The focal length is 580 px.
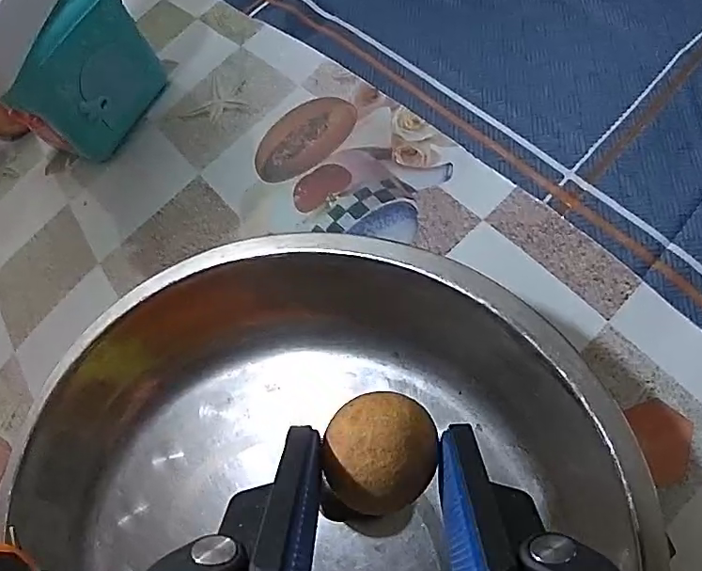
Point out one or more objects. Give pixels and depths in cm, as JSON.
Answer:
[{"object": "small round brown fruit", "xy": [379, 452], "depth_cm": 11.2}]

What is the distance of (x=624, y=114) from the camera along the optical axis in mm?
214

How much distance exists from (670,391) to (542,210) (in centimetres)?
8.2

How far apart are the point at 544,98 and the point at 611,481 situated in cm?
16.3

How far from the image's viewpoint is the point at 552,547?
0.074 meters

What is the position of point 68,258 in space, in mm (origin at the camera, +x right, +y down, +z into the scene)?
(-147, -14, 274)

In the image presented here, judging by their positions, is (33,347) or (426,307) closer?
(426,307)

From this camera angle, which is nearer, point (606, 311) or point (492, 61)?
point (606, 311)

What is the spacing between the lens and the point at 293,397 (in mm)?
205

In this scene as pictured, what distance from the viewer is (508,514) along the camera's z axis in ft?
0.287

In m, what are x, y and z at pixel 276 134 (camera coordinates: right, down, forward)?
(-0.035, -0.071, 0.264)

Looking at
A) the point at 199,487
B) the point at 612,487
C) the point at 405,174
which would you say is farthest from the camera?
the point at 405,174

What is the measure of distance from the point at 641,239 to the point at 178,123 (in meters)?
0.234

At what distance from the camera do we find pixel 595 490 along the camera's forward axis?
0.143 meters

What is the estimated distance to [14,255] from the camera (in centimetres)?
29.1

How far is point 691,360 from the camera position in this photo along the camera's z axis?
0.166 meters

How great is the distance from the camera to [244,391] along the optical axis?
21.1cm
